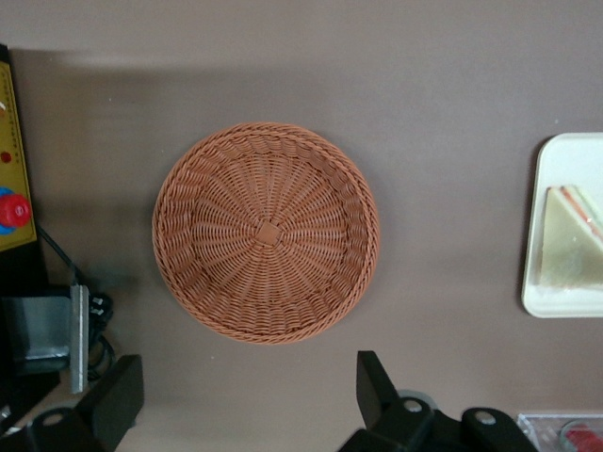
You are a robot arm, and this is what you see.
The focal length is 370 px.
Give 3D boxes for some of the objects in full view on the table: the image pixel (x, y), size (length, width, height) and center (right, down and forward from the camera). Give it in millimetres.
brown wicker basket: [263, 232]; [283, 282, 60]; [-47, 13, 500] mm

